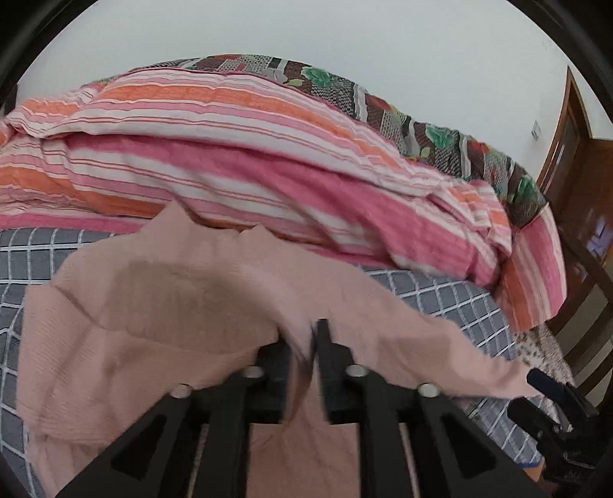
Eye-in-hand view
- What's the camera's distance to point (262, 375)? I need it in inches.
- 3.0 in
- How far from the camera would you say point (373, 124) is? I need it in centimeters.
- 35.0 cm
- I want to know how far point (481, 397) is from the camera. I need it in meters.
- 0.206 m
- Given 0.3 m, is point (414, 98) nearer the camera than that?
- no
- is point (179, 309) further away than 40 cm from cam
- no
